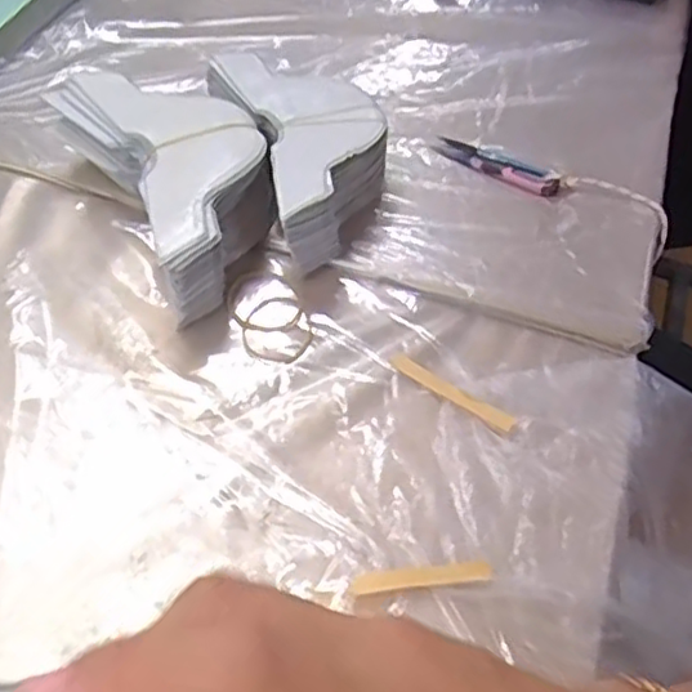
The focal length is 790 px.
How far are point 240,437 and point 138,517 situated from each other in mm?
69

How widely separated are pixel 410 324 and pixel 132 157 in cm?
20.7

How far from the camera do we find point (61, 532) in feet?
1.370

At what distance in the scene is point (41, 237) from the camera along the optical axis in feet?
1.715

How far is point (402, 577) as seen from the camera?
1.328 feet

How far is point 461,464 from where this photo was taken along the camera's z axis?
17.55 inches

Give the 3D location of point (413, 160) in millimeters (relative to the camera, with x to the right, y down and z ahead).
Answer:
(50, -139, 588)

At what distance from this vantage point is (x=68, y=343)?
0.477 metres

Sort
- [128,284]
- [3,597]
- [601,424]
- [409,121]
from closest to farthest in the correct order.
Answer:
[3,597] < [601,424] < [128,284] < [409,121]

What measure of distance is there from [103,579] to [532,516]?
0.748ft

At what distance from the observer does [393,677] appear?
176 millimetres

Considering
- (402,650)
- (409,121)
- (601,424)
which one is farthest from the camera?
(409,121)

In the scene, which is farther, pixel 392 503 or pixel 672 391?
pixel 672 391

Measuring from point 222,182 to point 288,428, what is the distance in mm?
156

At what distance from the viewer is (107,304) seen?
1.622 ft

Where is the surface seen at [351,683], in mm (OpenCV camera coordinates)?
(1, 70, 164)

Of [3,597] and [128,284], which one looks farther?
[128,284]

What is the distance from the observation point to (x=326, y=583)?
1.348 ft

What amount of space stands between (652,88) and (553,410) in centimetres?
33.8

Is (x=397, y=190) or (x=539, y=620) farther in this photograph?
(x=397, y=190)

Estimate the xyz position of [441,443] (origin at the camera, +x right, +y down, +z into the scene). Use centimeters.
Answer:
(5.5, 5.7, 45.7)

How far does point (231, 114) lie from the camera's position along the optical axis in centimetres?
53.0

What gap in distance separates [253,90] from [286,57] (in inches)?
5.02
